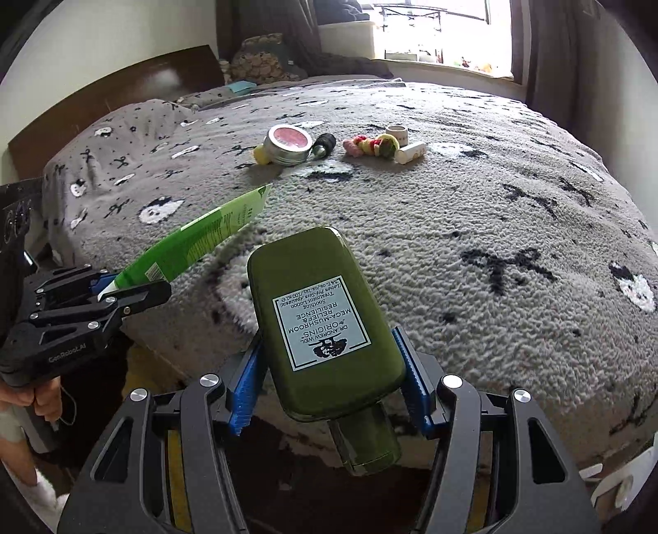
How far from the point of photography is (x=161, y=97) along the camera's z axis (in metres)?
0.998

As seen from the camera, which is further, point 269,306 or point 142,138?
point 142,138

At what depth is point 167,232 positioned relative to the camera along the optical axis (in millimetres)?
255

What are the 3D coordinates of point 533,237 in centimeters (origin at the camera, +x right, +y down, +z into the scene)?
(19.1, -3.0, 17.8)

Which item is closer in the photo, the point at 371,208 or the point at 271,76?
the point at 371,208

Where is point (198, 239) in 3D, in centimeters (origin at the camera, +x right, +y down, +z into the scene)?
(-9.8, -2.3, 17.2)

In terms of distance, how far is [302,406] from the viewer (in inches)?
3.07

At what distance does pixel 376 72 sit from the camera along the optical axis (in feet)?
4.044

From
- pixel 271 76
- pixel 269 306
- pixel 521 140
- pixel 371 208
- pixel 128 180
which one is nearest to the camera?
pixel 269 306

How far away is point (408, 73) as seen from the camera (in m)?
1.211

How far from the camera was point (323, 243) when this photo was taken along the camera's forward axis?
0.368 ft

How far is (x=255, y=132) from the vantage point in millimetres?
498

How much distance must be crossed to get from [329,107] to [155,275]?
0.605 metres

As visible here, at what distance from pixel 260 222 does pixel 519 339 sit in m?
0.234

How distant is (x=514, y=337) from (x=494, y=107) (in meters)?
0.838

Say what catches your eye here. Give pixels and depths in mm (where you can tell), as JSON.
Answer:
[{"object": "olive-green lotion bottle", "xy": [321, 316], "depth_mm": 95}, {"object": "headboard", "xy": [123, 102]}]

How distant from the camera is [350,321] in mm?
93

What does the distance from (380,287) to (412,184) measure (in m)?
0.148
